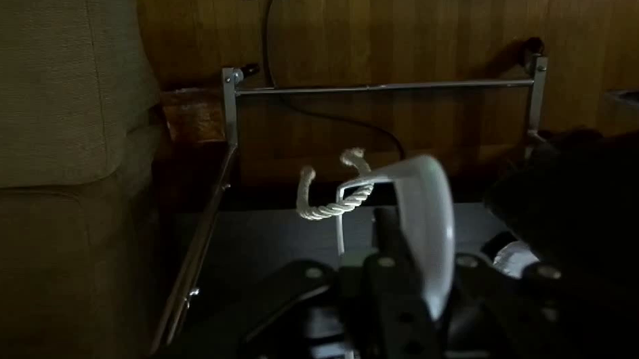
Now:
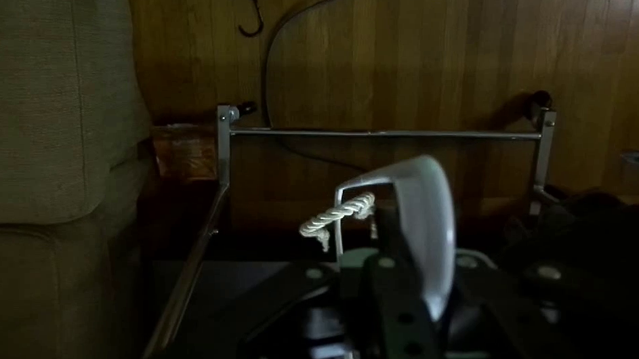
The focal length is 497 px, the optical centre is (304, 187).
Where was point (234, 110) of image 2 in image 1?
[238, 72]
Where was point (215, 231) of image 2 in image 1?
[227, 185]
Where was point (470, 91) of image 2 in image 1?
[465, 41]
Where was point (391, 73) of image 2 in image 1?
[387, 27]
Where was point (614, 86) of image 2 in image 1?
[605, 28]
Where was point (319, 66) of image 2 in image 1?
[317, 24]
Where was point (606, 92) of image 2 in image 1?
[597, 35]
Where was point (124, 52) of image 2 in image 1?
[129, 20]
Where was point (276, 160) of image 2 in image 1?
[281, 119]
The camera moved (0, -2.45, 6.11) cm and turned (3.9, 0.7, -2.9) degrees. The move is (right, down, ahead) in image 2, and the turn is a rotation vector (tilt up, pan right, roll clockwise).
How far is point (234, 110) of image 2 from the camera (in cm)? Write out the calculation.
In image 1: (238, 72)
Lens distortion: small
Without the rotation = (238, 72) rotated by (-3.9, -0.7, 2.9) degrees = (238, 104)
Shift in y = 104 - 110 = -6 px, too small to triangulate
Depth by eye: about 105.5 cm
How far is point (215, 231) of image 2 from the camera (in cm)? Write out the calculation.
In image 1: (227, 185)
Lens distortion: small
Without the rotation = (227, 185) rotated by (-3.9, -0.7, 2.9) degrees = (220, 215)
Shift in y = 215 - 231 = -16 px
Pixels from centre = 215 - 187 = 28 px
Depth = (focal length * move down - pixels from centre * move ahead) / shift = (497 * (-2.45) - 28 * 6.11) / (-16) = (-1217.65 - 171.08) / (-16) = -1388.73 / (-16) = 86.8 cm
